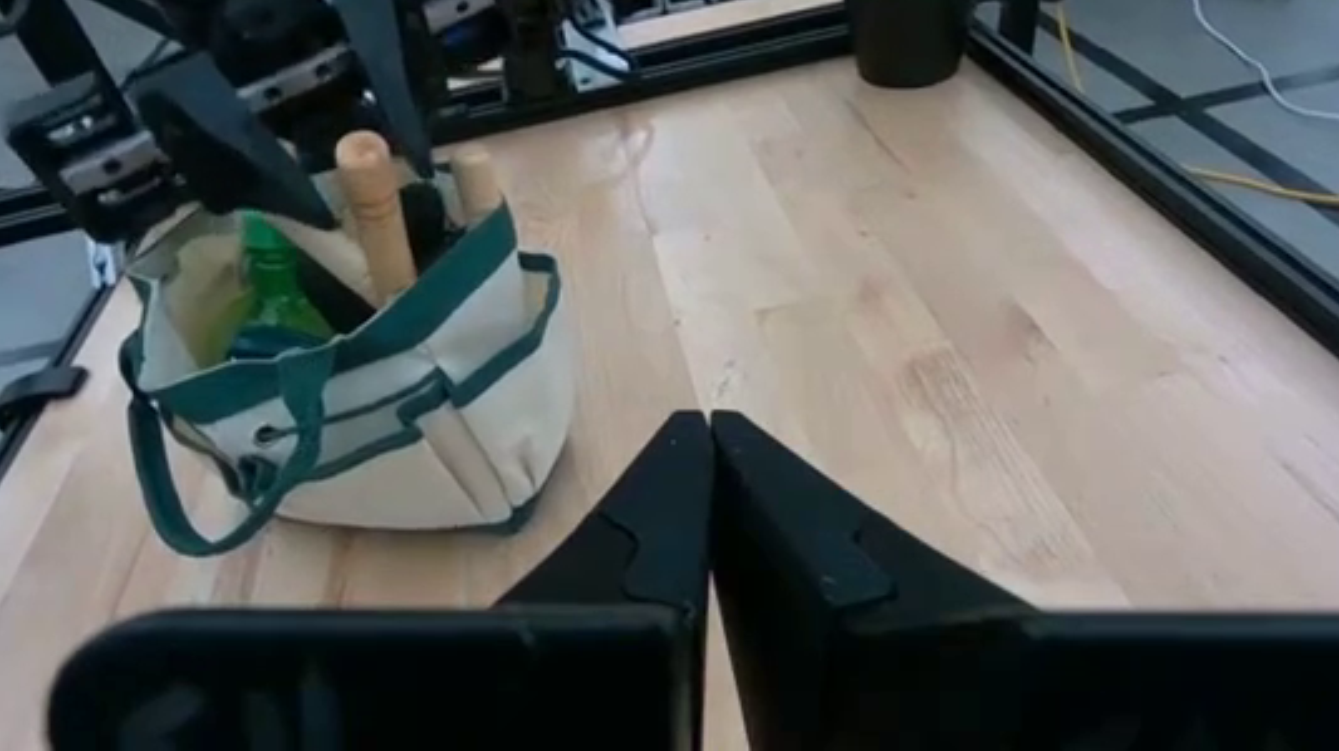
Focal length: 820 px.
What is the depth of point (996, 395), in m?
0.404
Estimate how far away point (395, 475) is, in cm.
33.7
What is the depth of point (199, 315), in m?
0.334
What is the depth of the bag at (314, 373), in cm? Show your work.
Physical size: about 17.3 cm
Edges: (130, 389), (571, 352)
Size in pixels = sqrt((571 - 130)^2 + (389 - 352)^2) = 443 px
Depth = focal length * physical size / size in pixels = 820 * 17.3 / 443 = 32.0 cm
